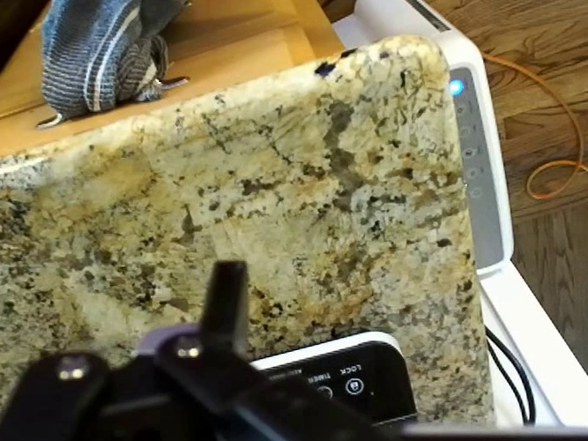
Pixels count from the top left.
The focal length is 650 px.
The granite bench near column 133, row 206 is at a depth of 43.0 cm.
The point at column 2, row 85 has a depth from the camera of 70.5 cm.
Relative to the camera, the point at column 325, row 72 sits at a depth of 40.9 cm.
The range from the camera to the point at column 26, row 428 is 9.4 cm.
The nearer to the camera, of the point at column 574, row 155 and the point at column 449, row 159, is the point at column 449, row 159.
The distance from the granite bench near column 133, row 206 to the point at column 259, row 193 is 8.4 cm.
